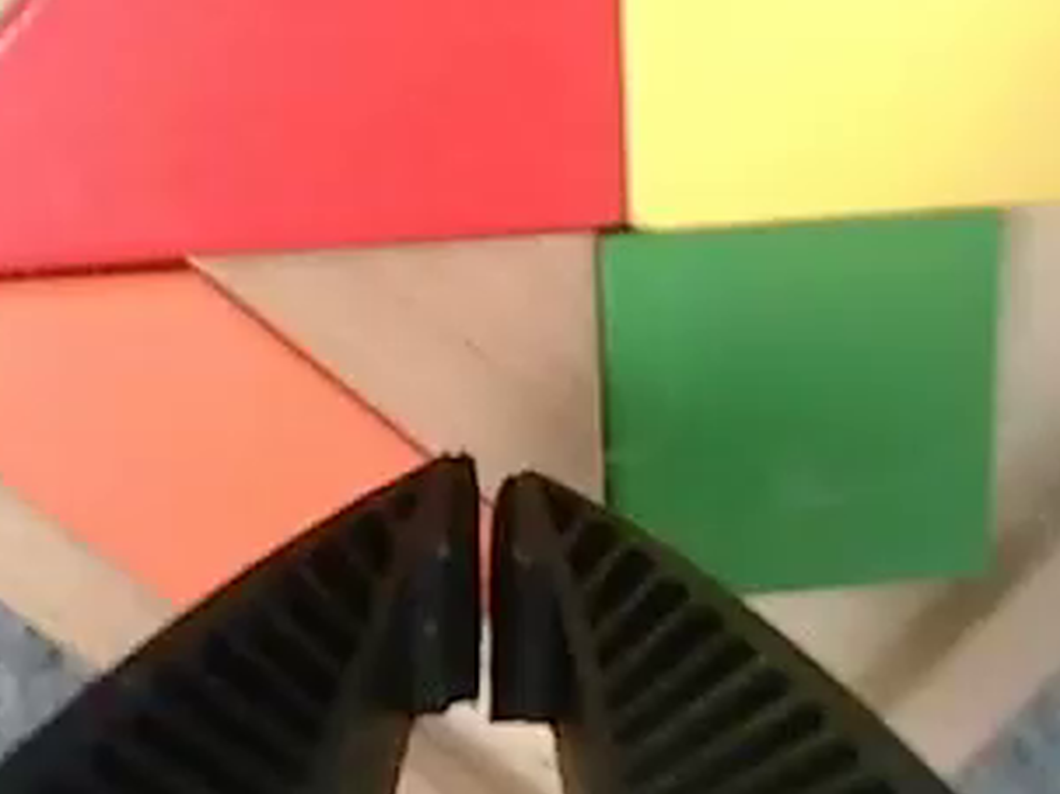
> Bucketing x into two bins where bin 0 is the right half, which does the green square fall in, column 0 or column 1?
column 0
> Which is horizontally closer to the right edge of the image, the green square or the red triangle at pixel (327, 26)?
the green square
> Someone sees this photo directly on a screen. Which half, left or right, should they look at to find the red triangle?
left
